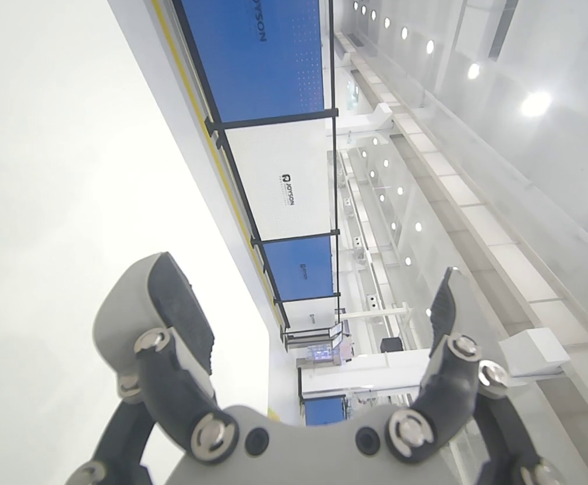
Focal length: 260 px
How far away does the spot at (94,245) sit from the point where this was shot? Answer: 24 centimeters
Give me the depth of the spot at (365,82). Answer: 600 centimeters
I'd like the distance from the camera to the spot at (325,327). Answer: 319 centimeters
